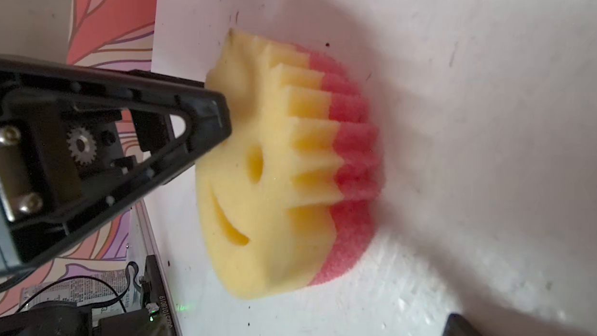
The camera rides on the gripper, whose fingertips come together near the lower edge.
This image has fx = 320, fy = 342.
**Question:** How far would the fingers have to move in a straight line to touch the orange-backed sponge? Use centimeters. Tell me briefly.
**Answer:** roughly 4.0 centimetres

